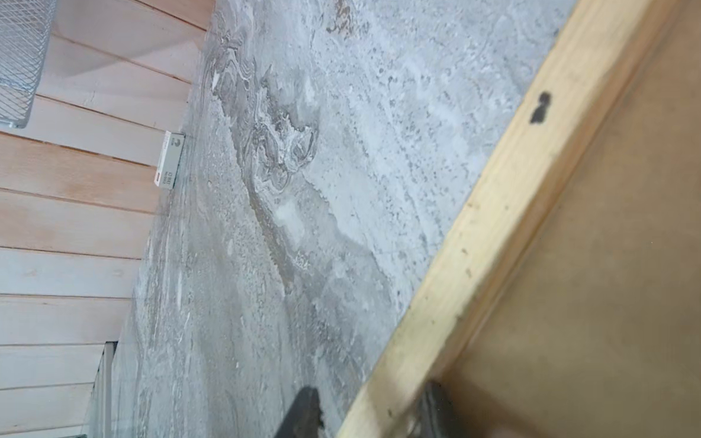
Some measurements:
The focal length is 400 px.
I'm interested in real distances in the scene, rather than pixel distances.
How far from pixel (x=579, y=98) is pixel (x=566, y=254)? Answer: 2.9 centimetres.
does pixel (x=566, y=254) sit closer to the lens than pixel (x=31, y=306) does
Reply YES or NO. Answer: YES.
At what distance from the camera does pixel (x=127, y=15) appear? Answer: 46.1 centimetres.
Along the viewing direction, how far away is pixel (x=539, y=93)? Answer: 7.8 centimetres.
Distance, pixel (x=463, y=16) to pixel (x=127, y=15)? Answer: 47.7 centimetres.
